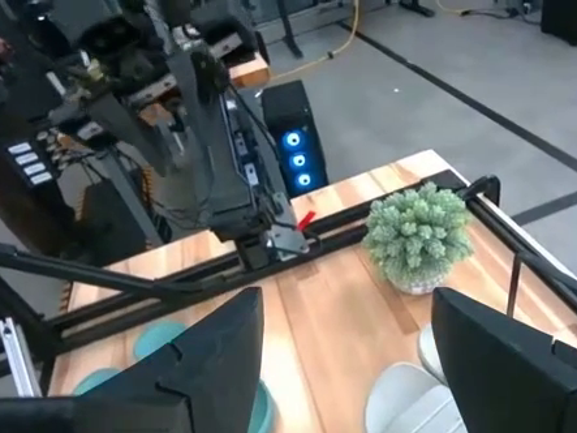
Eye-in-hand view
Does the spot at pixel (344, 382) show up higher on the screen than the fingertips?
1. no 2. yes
1.
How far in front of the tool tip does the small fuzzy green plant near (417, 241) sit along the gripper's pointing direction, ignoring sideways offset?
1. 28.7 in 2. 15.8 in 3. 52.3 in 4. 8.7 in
2.
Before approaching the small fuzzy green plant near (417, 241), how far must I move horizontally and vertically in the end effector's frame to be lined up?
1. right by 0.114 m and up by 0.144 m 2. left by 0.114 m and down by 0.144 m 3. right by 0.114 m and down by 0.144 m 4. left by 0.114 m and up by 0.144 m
3.
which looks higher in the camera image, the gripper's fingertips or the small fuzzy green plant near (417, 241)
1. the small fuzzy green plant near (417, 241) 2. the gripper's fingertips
1.
